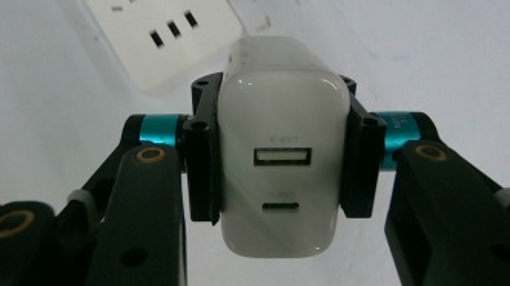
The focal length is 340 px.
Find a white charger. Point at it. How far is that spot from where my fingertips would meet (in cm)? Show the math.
Where the fingertips would meet: pixel (264, 120), depth ≈ 11.2 cm
White charger: pixel (284, 96), depth ≈ 8.1 cm
Forward = object depth - fingertip depth = 8.1 - 11.2 = -3.1 cm
Right of the fingertips ≈ 0.3 cm
Down from the fingertips ≈ -0.8 cm
Total distance = √(forward² + right² + down²) = √((-3.1)² + 0.3² + (-0.8)²) = 3.2 cm
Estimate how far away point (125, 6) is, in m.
0.236
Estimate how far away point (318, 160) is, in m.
0.086
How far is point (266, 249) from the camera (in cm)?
9.5
